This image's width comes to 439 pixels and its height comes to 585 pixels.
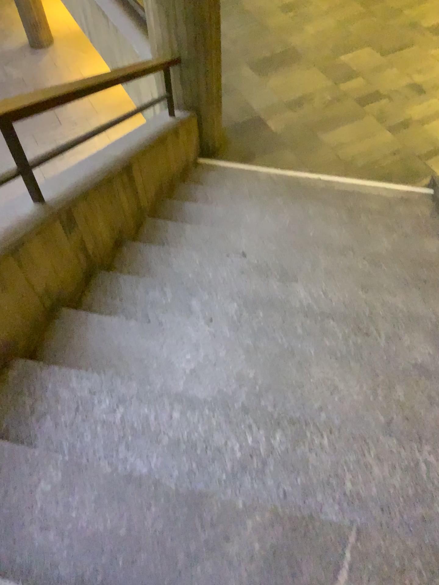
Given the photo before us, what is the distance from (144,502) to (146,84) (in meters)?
3.18

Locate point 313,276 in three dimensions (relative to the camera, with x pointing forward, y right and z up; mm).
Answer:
(2623, 513, 54)

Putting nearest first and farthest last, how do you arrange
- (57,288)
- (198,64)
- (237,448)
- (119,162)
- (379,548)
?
(379,548) → (237,448) → (57,288) → (119,162) → (198,64)

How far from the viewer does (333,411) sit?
1.76 metres

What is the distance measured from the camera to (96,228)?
2.33 meters

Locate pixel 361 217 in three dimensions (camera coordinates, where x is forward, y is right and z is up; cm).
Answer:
(343, 101, 49)

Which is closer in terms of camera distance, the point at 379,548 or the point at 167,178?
the point at 379,548

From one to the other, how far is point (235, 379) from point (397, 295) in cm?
113

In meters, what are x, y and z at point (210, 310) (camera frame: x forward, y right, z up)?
(2.25, -0.04, -0.11)

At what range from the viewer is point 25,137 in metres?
2.22

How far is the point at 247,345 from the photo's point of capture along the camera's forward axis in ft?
6.63

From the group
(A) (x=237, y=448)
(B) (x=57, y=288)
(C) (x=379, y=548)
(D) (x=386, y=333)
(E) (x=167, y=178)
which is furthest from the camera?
(E) (x=167, y=178)

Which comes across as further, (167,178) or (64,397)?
(167,178)

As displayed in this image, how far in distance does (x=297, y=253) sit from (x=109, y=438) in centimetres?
166

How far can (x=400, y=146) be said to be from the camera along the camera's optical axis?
14.5ft

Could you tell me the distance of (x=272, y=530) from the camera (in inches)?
51.4

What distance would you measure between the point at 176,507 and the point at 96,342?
33.3 inches

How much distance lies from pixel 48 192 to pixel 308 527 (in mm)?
1715

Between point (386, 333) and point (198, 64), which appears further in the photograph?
point (198, 64)

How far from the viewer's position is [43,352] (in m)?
1.93

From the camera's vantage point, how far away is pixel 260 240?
297 centimetres

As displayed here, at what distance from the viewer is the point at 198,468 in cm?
152

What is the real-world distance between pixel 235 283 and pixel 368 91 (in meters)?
3.44
